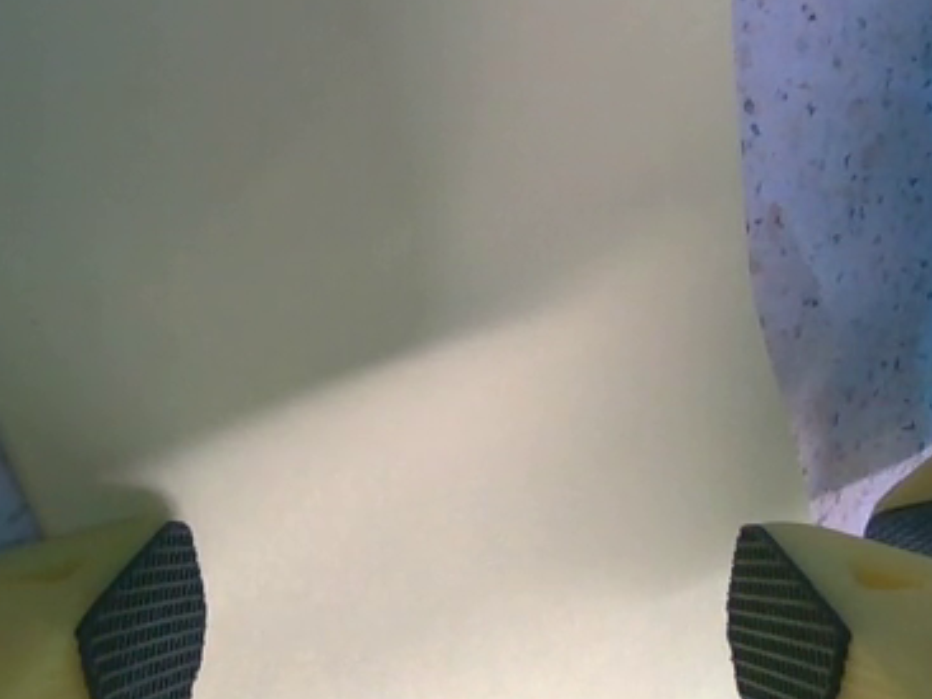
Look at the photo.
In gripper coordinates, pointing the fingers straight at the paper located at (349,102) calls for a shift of 1 cm to the left and 4 cm up.
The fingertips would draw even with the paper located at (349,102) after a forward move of 2 cm.
